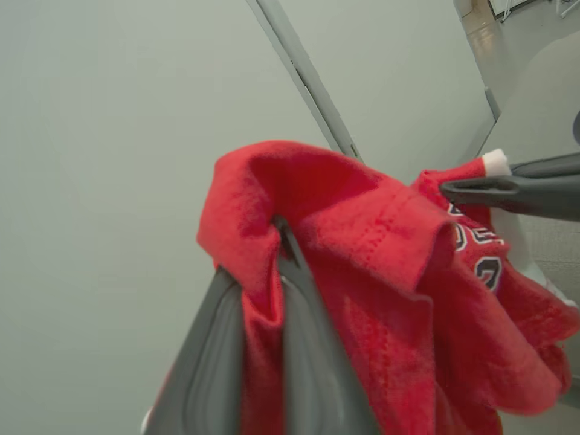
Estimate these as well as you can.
(1) Is pixel 149,119 less than 29 cm from the camera? Reply YES or NO.
Solution: NO
(2) Is pixel 29,22 less than 20 cm from the camera? Reply YES or NO.
Solution: NO
(3) Is pixel 13,297 less than 10 cm from the camera? Reply YES or NO.
Solution: NO
(4) Is pixel 133,209 less than 30 cm from the camera? Reply YES or NO.
Solution: NO
(5) Is pixel 81,52 less than 90 cm from the camera? Reply YES or NO.
Solution: YES
